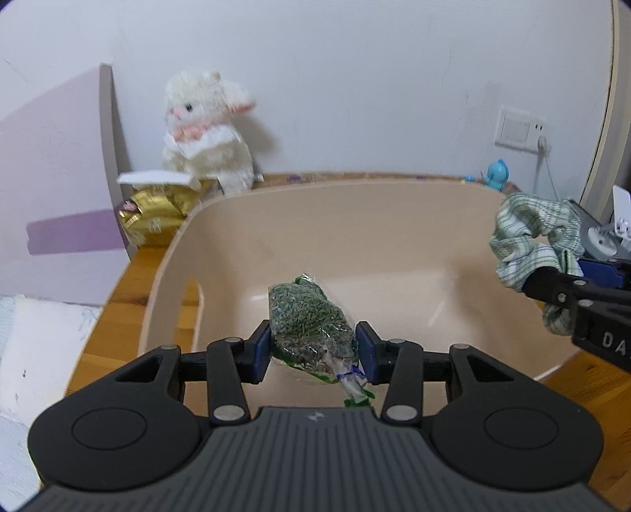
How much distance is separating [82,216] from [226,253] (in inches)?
18.34

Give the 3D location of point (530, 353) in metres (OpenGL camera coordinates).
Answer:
(0.192, -0.087, -0.201)

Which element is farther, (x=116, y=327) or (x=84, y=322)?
(x=84, y=322)

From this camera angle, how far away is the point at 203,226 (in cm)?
23.0

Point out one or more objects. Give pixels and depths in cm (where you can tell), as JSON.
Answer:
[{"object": "lilac headboard", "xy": [59, 165]}, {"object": "white plush lamb", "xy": [209, 129], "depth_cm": 39.5}, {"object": "open beige plastic bin", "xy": [252, 220], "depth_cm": 25.8}, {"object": "scrunchie", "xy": [532, 236], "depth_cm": 14.8}, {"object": "gold foil packet", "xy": [158, 214], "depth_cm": 36.2}]

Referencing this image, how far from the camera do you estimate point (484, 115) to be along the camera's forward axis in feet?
1.578

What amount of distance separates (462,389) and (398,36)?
1.789 ft

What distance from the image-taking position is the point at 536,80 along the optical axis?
412mm

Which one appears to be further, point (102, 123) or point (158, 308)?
point (102, 123)

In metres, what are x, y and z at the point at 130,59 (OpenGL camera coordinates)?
(-0.352, 0.375, -0.382)

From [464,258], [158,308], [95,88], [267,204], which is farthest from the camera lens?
[95,88]

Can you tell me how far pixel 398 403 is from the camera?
0.064 metres

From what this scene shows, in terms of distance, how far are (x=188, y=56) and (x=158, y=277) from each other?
1.509 ft

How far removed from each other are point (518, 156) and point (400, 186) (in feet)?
1.644

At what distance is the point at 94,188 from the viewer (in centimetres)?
45.0

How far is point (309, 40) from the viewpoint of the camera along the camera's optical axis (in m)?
0.403

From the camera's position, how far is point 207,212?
23.2cm

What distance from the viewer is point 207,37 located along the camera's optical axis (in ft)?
1.258
